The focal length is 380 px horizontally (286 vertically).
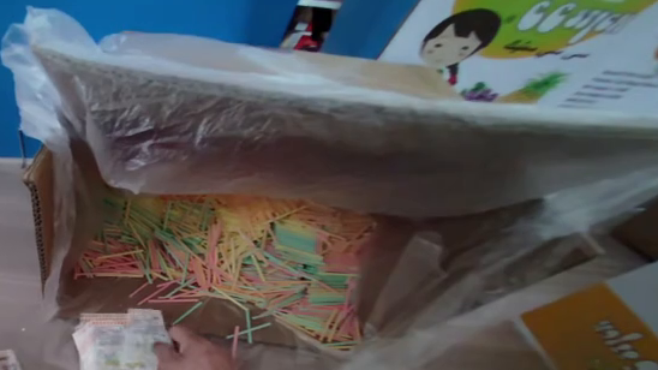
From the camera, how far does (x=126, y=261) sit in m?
0.436

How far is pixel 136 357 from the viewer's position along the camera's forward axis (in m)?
0.328

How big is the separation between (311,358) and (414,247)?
7.62 inches

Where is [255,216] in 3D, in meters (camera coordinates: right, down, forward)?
(-0.076, 0.042, 0.521)

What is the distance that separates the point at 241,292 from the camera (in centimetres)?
47.0

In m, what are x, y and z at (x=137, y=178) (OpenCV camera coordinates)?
(-0.101, -0.015, 0.221)

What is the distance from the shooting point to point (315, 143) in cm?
24.1

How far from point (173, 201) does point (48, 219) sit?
266 millimetres

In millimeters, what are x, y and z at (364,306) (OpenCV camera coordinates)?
(58, 192, 526)

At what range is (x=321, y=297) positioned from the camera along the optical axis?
51.4cm

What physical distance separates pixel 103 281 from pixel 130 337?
106 millimetres

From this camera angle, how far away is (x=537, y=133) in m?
0.289

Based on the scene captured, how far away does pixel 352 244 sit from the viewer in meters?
0.569

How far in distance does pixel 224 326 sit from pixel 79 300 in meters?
0.182

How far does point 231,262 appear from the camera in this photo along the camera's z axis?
487 millimetres

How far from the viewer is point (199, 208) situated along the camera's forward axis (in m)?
0.513
